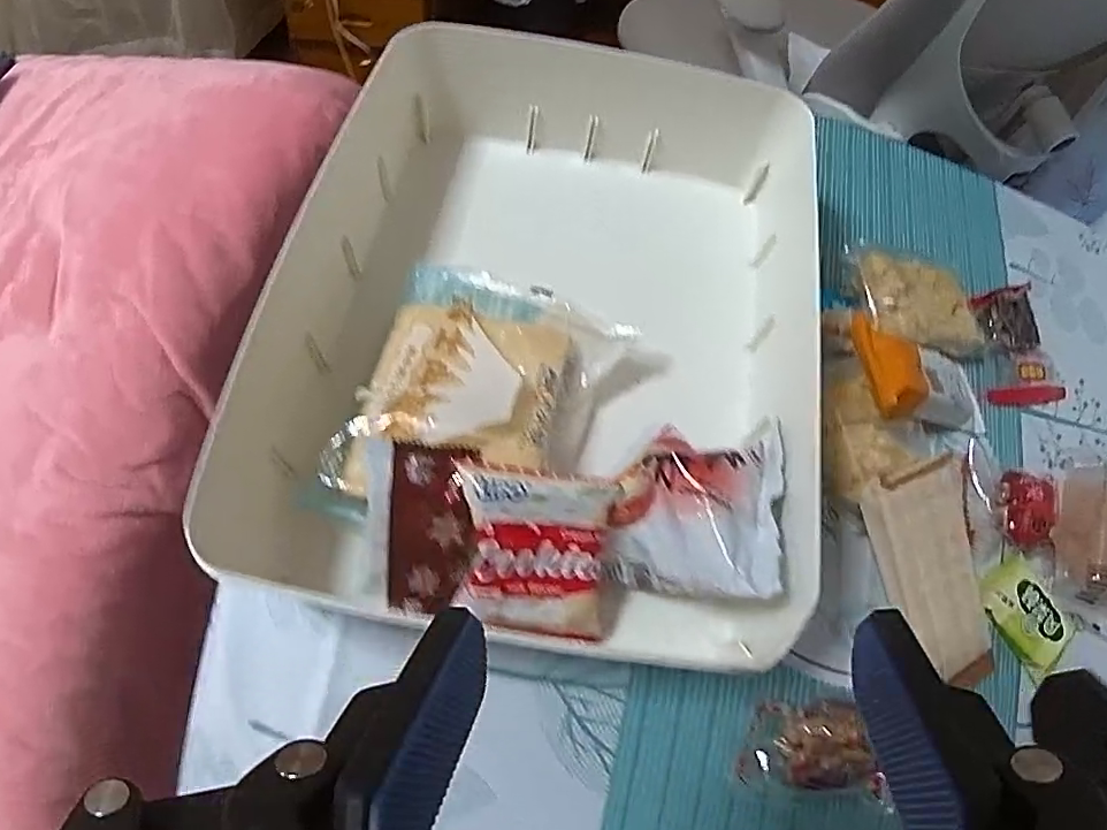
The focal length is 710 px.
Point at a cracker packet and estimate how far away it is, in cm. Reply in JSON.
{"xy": [468, 378], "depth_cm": 32.4}
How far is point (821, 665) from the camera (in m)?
0.344
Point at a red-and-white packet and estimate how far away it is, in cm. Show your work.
Position in the image: (699, 527)
Opposite edges: (612, 512), (777, 512)
Apparent size = 777 - 612 = 165 px
Physical size ≈ 7.1 cm
Distance = focal length × physical size / apparent size = 710 × 7.1 / 165 = 30.6 cm
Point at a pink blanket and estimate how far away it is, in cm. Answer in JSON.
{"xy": [54, 352], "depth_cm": 43.4}
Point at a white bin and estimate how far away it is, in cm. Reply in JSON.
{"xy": [596, 62], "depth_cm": 36.5}
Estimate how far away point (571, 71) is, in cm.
37.1
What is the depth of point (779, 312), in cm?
36.3
